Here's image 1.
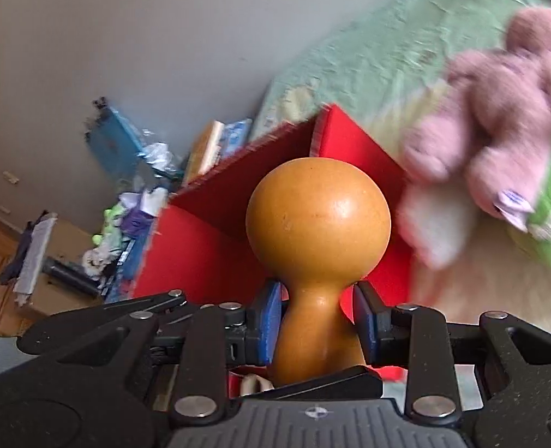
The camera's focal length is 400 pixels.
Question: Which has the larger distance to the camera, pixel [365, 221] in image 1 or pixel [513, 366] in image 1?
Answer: The farther one is pixel [365, 221] in image 1.

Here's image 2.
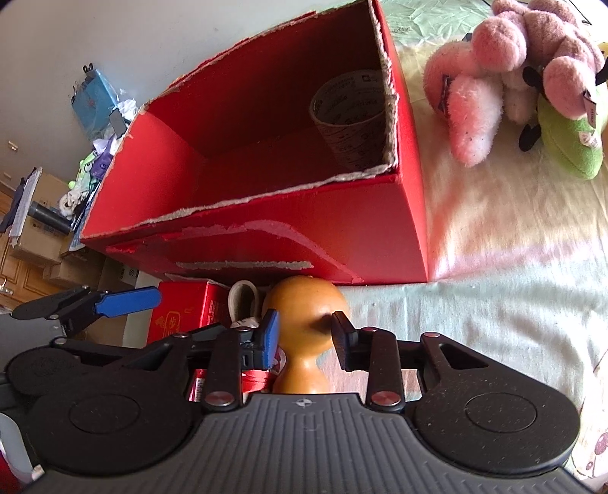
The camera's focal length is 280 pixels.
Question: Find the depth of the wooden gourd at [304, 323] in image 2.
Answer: The camera is 14.7 centimetres from the wooden gourd at [304, 323] in image 2.

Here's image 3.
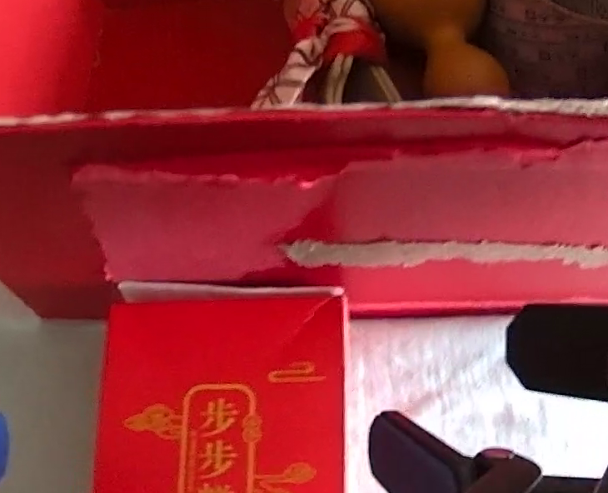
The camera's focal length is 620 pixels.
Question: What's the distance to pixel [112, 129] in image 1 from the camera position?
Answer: That's 106.1 centimetres.

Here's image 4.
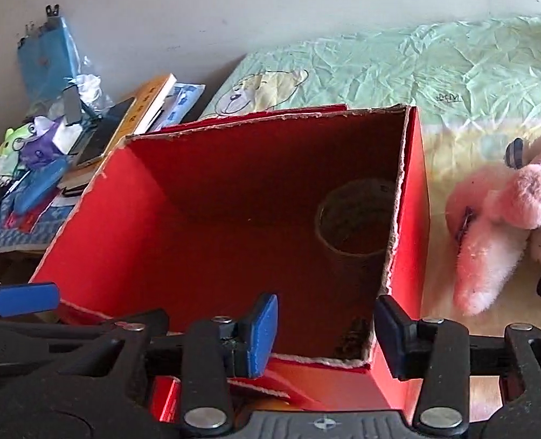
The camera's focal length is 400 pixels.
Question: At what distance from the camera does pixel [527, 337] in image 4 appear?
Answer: Estimated at 7.3 centimetres.

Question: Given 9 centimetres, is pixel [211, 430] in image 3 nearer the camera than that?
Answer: No

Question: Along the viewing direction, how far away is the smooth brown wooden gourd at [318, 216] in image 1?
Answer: The depth is 12.7 centimetres.

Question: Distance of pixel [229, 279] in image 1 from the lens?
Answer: Depth: 55.7 centimetres.

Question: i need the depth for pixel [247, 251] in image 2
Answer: Looks like 16.3 centimetres.

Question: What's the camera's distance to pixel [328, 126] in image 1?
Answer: It's roughly 30.1 centimetres from the lens.

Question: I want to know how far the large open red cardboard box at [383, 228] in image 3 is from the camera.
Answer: Roughly 17.3 centimetres.

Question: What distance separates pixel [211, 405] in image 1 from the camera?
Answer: Roughly 6.0 centimetres.

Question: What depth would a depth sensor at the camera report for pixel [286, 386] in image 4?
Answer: Maybe 21.7 centimetres.

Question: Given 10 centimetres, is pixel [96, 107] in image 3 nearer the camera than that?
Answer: No

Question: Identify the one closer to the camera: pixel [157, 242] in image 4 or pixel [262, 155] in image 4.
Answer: Pixel [262, 155] in image 4, by the look of it.

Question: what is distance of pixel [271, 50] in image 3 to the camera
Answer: The depth is 30.6 centimetres.

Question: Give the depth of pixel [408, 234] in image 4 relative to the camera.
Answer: Somewhere near 22.9 centimetres.

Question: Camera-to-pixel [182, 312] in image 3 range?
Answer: That's 19.8 centimetres.

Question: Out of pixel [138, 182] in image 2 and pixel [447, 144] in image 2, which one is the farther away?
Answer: Pixel [138, 182] in image 2 is the farther one.

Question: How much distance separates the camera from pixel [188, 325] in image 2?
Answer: Around 21.6 centimetres.

